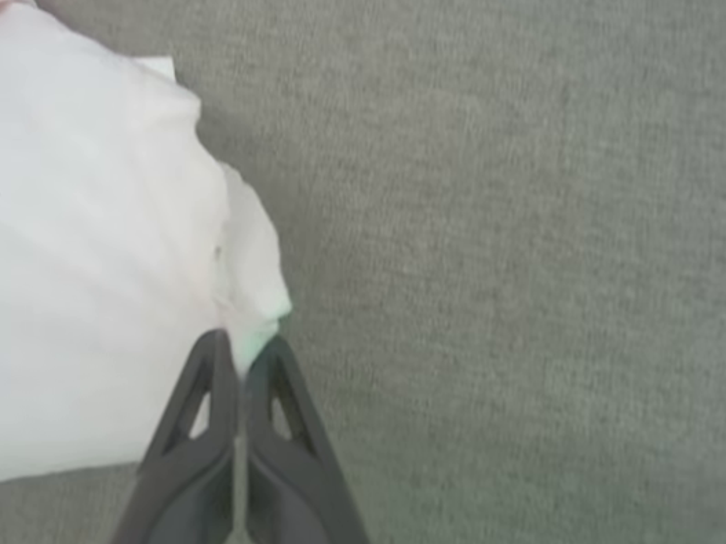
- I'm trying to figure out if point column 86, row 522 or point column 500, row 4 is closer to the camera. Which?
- Going with point column 86, row 522.
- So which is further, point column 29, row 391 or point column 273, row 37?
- Farther: point column 273, row 37
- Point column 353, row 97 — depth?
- Somewhere near 7.4 inches.
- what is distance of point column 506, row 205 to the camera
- 7.2 inches from the camera.
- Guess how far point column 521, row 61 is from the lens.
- Estimated at 7.7 inches.
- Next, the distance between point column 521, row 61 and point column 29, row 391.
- I get 6.0 inches.
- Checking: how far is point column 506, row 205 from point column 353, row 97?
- Around 2.0 inches, point to point.
